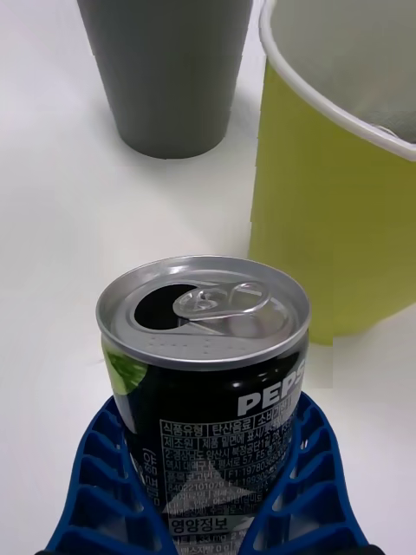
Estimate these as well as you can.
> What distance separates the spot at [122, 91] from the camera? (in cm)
Its depth is about 37.6 cm.
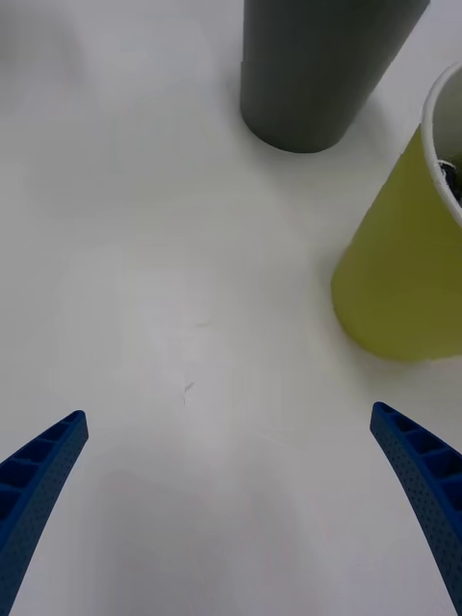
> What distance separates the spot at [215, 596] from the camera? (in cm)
Its depth is about 31.7 cm.
